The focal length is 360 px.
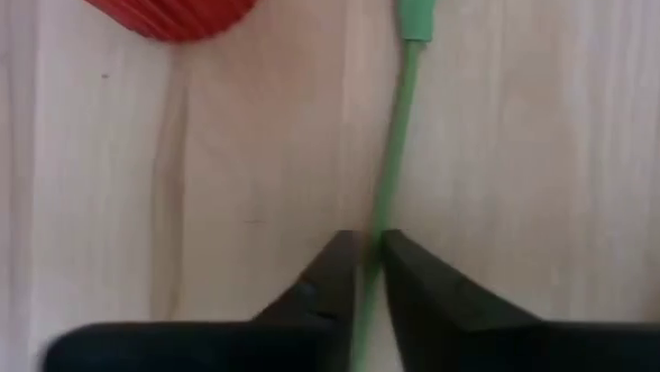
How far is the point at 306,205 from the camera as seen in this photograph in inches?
3.91

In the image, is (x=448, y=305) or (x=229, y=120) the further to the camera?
(x=229, y=120)

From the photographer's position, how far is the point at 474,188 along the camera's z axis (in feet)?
0.320

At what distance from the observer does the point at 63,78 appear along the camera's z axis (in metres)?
0.100

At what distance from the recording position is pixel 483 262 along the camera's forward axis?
0.098m

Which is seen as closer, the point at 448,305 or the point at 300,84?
the point at 448,305

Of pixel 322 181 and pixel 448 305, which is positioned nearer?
pixel 448 305

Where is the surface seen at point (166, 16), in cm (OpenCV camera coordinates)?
(-4.0, -4.1, 8.8)

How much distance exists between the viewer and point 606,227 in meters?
0.097

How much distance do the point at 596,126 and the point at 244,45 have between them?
98mm

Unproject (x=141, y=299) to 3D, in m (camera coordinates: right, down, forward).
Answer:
(-0.053, 0.032, 0.102)

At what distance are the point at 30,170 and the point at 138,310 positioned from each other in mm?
49

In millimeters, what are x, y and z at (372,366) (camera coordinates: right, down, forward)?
(12, 50, 101)

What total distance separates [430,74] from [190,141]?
6.8 cm

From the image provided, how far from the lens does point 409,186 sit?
9.8 centimetres

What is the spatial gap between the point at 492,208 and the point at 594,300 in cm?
3.9

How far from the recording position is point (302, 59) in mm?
98

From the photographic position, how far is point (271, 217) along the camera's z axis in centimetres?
10.0

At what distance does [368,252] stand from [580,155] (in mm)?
63

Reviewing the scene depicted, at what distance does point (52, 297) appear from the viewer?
0.103 m
